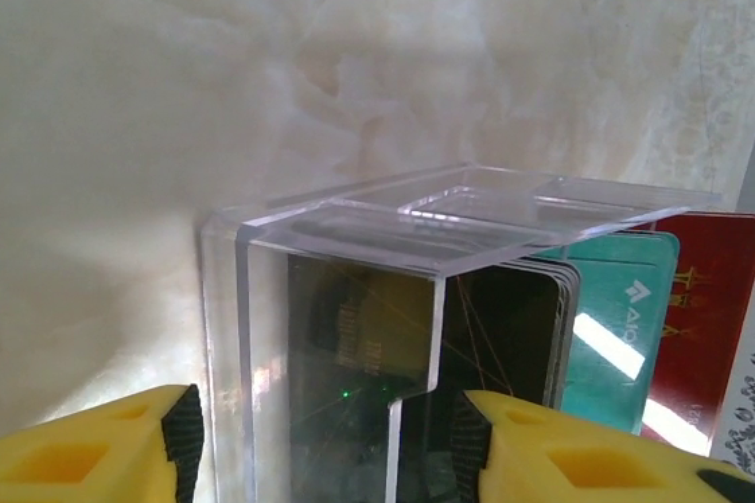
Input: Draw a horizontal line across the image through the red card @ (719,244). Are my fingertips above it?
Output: No.
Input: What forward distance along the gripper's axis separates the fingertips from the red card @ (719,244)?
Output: 44 mm.
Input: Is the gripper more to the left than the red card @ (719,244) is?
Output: Yes.
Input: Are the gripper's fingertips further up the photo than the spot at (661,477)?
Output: Yes.
